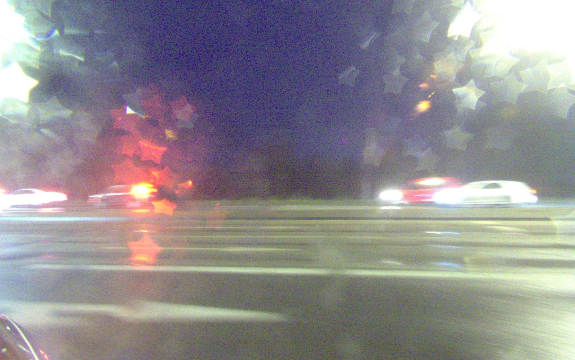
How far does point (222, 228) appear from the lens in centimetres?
1003

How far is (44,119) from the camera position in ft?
132

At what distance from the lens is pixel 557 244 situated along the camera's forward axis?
6.90 meters

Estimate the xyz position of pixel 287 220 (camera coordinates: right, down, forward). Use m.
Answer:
(-0.01, 1.43, 11.60)

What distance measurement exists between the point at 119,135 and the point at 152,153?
18.0 feet

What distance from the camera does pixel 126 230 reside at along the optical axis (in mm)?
9729

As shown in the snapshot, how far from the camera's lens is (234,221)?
1158 centimetres

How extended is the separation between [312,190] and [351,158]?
5366 mm

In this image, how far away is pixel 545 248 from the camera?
21.1 ft

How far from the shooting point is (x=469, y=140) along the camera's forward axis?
36.9m

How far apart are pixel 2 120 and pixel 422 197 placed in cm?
5491

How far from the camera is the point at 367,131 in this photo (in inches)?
1104

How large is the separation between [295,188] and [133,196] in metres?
18.7

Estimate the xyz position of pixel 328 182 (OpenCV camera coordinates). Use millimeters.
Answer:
(4405, 268, 34506)

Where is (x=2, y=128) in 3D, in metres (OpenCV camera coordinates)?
(-40.42, -7.13, 44.53)

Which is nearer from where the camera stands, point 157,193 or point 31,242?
point 31,242

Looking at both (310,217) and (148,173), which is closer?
(310,217)

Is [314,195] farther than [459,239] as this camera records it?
Yes

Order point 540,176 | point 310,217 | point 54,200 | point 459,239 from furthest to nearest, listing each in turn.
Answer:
point 540,176
point 54,200
point 310,217
point 459,239

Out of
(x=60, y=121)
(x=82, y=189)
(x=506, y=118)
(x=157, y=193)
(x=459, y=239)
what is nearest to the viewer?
(x=459, y=239)

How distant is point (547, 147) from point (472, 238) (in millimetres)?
36680

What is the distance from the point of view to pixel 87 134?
122 feet

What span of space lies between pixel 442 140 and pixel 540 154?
11781mm
